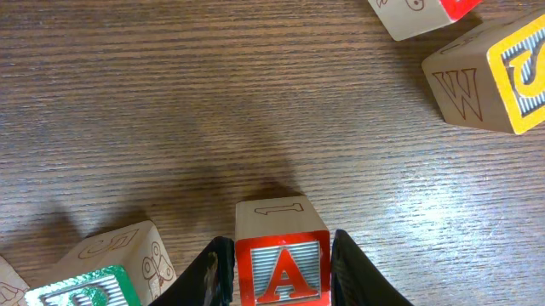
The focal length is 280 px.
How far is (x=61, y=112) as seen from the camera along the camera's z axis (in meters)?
0.101

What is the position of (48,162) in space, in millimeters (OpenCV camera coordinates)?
(-85, 3, 104)

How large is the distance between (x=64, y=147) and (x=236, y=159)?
0.065 metres

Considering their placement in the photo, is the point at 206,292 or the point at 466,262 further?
the point at 466,262

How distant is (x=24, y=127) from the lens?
10.0 cm

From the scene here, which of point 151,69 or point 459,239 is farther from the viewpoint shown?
point 459,239

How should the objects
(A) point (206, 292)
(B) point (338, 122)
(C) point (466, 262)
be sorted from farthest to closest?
(C) point (466, 262)
(B) point (338, 122)
(A) point (206, 292)

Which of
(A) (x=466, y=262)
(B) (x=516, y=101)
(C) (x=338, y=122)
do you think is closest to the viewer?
(B) (x=516, y=101)

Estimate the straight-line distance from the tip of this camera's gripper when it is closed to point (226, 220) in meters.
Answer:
0.028

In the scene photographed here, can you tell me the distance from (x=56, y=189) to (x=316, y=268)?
102mm

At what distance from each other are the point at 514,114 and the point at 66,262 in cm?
15.5

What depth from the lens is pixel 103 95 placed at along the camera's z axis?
101 millimetres

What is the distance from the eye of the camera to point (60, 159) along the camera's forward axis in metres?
0.104

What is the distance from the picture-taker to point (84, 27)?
3.79 inches

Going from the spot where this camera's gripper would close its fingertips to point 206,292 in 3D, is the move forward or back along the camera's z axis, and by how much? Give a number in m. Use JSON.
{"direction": "back", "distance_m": 0.030}

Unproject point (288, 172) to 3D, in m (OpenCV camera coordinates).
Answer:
(0.006, 0.008, 0.115)

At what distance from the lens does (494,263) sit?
13.6 cm

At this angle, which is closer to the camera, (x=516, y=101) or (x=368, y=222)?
(x=516, y=101)

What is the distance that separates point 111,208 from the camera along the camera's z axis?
0.110 meters

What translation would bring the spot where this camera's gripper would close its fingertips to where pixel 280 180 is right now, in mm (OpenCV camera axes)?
(4, -22, 20)

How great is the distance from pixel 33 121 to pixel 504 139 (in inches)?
7.60

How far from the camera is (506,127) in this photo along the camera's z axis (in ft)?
0.293

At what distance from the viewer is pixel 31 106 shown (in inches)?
3.91

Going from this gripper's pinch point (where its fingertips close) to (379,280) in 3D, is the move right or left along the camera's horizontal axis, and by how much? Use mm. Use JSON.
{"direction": "right", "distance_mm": 27}

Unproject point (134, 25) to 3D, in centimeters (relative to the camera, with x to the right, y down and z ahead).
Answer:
(-4.9, -4.6, 9.8)

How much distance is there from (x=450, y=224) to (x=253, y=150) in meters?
0.099

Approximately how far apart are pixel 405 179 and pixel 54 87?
14.3cm
